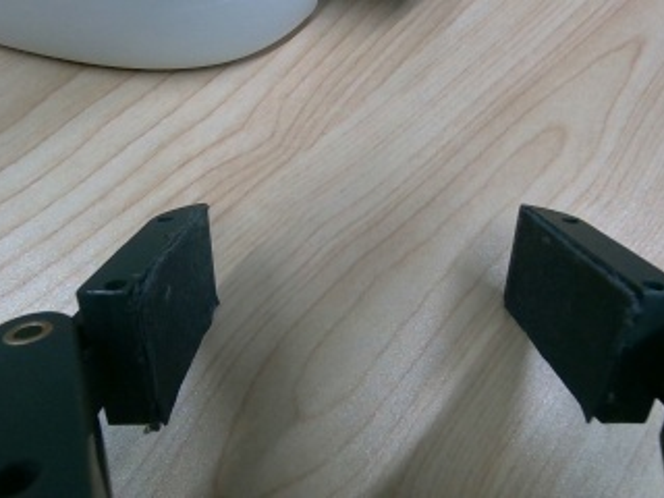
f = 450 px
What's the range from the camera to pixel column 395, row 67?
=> 5.3 in
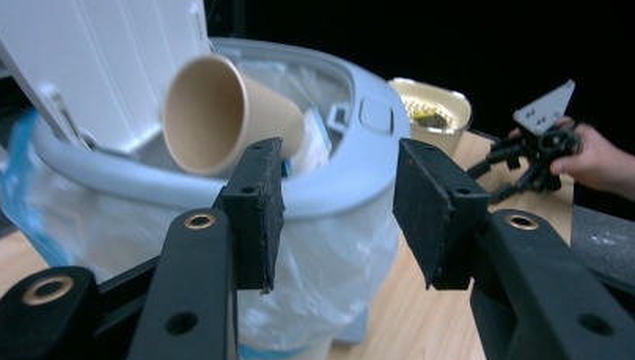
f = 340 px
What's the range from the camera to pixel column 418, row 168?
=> 3.6 in
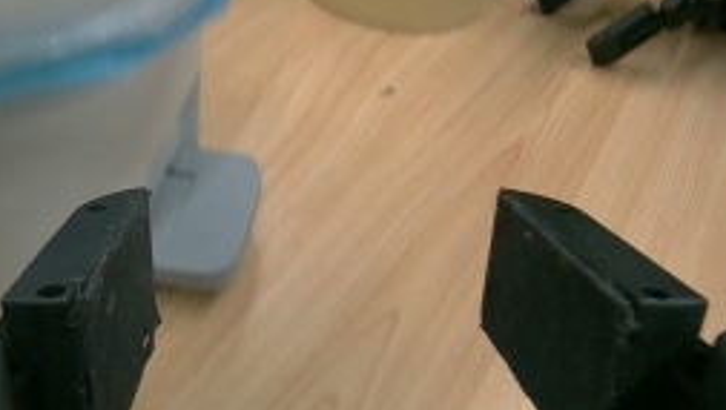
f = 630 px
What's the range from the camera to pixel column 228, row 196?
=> 9.7 in
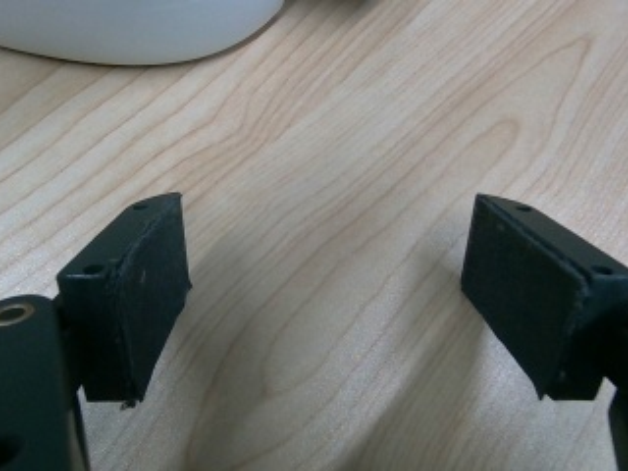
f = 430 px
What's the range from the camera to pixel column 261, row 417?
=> 3.6 in
